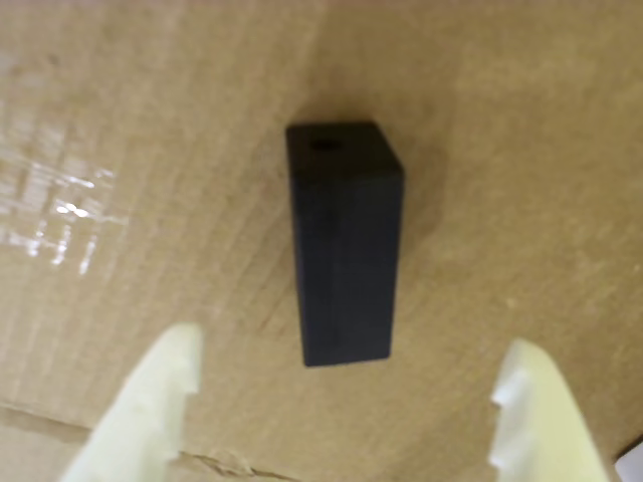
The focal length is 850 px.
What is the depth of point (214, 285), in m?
0.148
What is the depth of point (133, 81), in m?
0.122
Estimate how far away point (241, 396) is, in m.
0.166
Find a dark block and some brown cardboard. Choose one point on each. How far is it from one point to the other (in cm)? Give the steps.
Dark block: pixel (347, 175), depth ≈ 10.9 cm
Brown cardboard: pixel (146, 112), depth ≈ 12.6 cm
Difference across the image ≈ 3.1 cm
Depth difference = 12.6 − 10.9 = 1.7 cm
Straight-line distance = √(difference across the image² + depth difference²) = √(3.1² + 1.7²) = 3.5 cm
